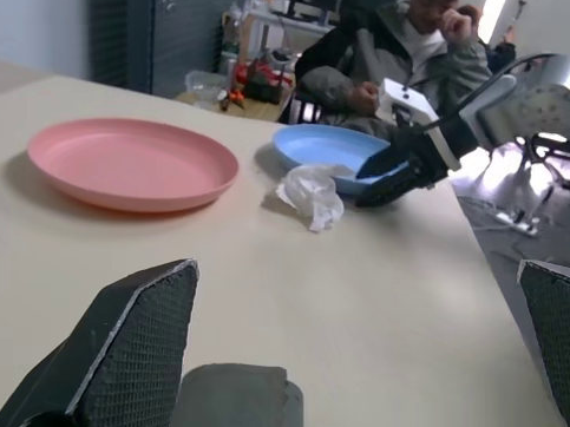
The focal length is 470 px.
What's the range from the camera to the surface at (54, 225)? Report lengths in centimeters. The camera is 37.8 cm from the surface at (54, 225).
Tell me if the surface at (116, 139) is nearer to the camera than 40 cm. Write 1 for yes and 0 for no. 0
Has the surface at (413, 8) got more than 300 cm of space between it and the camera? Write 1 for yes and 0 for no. 0
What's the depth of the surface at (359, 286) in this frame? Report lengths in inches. 14.8 in.
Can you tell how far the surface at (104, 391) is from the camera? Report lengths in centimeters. 6.3 cm from the camera.
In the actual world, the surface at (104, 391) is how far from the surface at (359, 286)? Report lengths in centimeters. Best guess: 32.7 cm.
